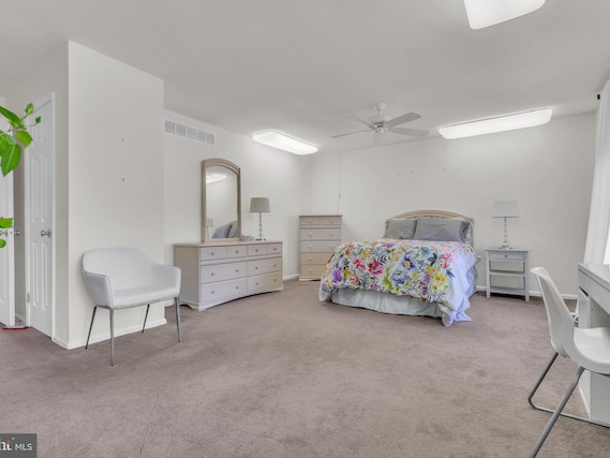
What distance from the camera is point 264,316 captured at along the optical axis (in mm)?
3889

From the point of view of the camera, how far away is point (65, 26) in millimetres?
2661

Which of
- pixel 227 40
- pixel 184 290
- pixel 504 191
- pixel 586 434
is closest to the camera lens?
pixel 586 434

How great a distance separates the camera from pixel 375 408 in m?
2.00

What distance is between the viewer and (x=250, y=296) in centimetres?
501

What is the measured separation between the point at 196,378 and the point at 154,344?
0.83 m

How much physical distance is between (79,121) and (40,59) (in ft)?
2.71

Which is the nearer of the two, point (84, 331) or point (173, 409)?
point (173, 409)

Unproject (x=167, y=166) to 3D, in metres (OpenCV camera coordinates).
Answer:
(-1.79, -0.81, 4.51)

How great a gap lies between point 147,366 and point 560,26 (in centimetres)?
403

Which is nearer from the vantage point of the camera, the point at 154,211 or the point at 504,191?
the point at 154,211

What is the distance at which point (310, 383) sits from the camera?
2.30m

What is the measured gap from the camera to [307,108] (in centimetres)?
437

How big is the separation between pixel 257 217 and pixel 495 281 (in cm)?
388

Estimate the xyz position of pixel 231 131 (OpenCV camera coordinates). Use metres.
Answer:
(-1.15, -1.52, 5.38)

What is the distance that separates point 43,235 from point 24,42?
1628mm

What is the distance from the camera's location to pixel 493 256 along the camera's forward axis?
4.86 m

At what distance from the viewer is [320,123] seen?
499 centimetres

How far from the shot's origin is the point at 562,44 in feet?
9.42

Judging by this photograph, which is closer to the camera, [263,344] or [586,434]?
[586,434]

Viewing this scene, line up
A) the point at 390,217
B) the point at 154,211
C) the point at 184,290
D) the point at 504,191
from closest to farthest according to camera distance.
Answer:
1. the point at 154,211
2. the point at 184,290
3. the point at 504,191
4. the point at 390,217

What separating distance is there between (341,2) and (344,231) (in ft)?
15.6

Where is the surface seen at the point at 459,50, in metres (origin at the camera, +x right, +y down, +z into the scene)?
(1.34, -1.54, 2.99)
